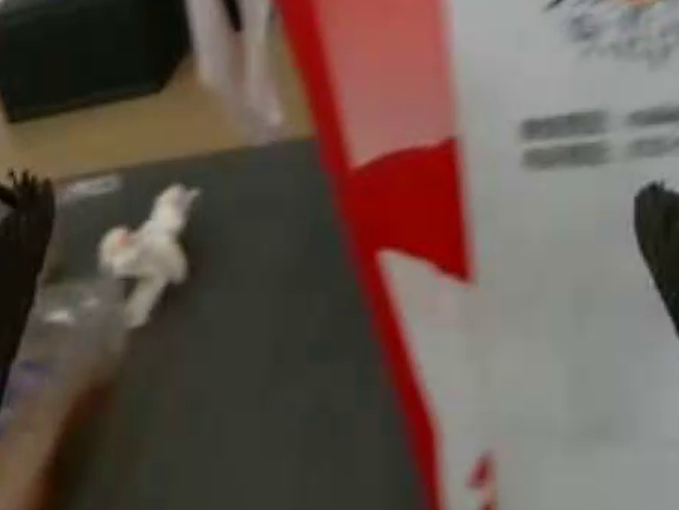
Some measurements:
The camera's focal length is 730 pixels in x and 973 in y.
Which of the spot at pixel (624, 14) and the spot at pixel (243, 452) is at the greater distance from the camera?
The spot at pixel (243, 452).
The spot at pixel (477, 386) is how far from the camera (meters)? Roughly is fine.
Roughly 0.21 metres.
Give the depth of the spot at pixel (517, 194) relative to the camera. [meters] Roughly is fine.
Roughly 0.19 metres.
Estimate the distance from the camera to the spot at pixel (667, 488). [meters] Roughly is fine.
Roughly 0.20 metres.
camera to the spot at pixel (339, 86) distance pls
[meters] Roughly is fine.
Roughly 0.22 metres.
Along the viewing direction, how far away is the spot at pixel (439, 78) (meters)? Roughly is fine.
Roughly 0.18 metres.
